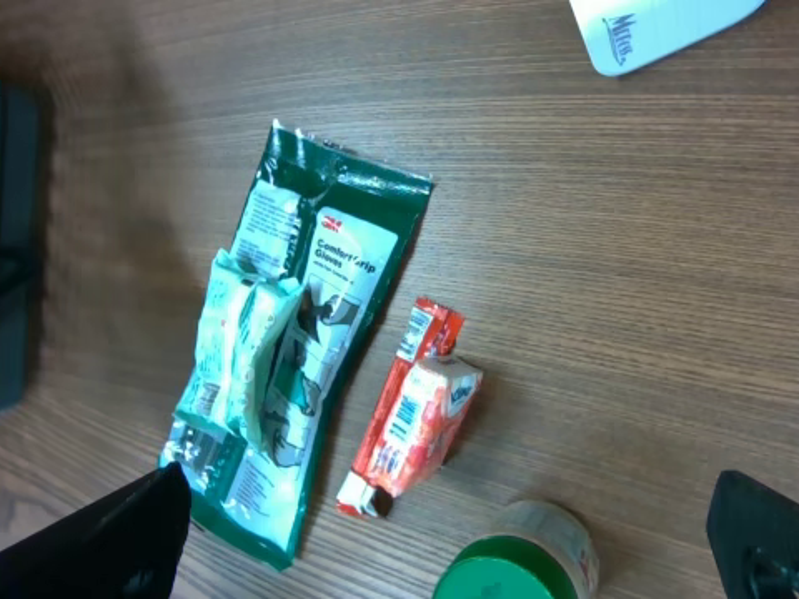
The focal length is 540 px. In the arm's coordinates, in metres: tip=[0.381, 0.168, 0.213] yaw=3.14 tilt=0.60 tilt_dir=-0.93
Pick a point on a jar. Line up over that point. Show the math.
Jar: pixel (530, 559)
Going straight down, the gripper lands at: (602, 379)
Gap right in the image: about -0.022 m
Gap up in the image: about -0.074 m
Image right, in the arm's axes = (cos(yaw), sin(yaw)) = (cos(3.14), sin(3.14)) = (-1.000, 0.002)
Image up, in the arm's axes = (-sin(yaw), cos(yaw)) = (-0.002, -1.000)
Move = gap right * image right + gap up * image up = -0.022 * (-1.000, 0.002) + (-0.074) * (-0.002, -1.000) = (0.022, 0.074) m
New position = tip + move = (0.381, 0.168) + (0.022, 0.074) = (0.403, 0.242) m
Length of the move = sqrt(0.022^2 + 0.074^2) = 0.077 m
Lined up to begin with (within 0.02 m)? 0.077 >= 0.02, so no
